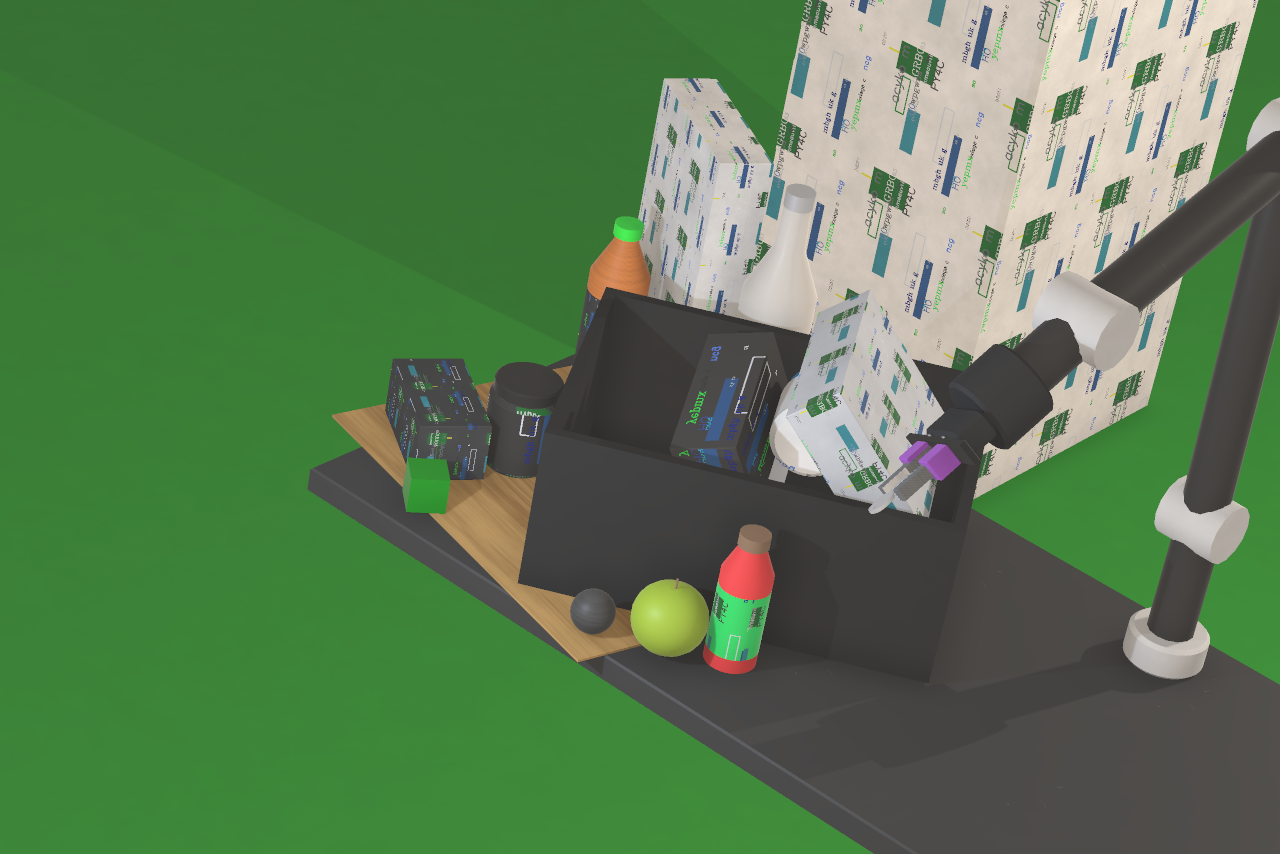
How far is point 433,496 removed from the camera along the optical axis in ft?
11.561

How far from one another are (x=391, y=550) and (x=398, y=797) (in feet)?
1.825

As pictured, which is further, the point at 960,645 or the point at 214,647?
the point at 214,647

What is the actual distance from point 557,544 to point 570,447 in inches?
4.23

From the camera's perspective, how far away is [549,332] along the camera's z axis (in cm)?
559.9

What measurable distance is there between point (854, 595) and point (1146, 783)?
31.9cm

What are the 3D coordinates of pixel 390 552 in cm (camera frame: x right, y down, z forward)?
(-34.3, 17.3, 500.7)

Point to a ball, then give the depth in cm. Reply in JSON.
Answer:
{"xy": [593, 611], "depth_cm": 337.4}

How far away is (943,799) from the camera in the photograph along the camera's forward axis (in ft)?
10.737

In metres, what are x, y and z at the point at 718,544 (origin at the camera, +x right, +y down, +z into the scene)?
(0.073, 0.110, 3.392)

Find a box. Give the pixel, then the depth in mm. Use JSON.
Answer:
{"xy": [861, 403], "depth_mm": 3359}

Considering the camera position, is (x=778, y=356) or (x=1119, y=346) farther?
(x=778, y=356)

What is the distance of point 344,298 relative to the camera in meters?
5.586

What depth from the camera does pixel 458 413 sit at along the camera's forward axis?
3.579 m

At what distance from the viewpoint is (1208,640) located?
3.509 metres

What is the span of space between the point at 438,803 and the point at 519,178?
5.646ft

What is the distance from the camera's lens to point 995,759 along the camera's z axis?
10.955ft

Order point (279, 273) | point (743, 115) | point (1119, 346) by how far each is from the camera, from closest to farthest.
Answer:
point (1119, 346) → point (279, 273) → point (743, 115)

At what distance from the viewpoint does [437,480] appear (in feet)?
11.531
